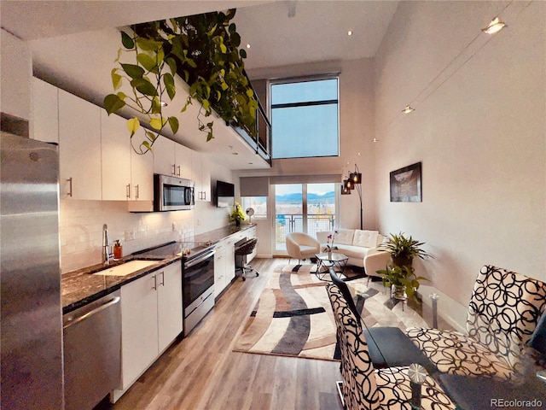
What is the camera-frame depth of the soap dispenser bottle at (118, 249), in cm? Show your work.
Edges: (117, 239), (118, 259)
True span parallel to the image plane ~ 19.9 cm
Span in the image = sqrt((118 - 117)**2 + (259 - 239)**2) = 20 px
Focal length ~ 220 px
Depth = focal length * true span / span in the image = 220 * 19.9 / 20 = 218.9 cm
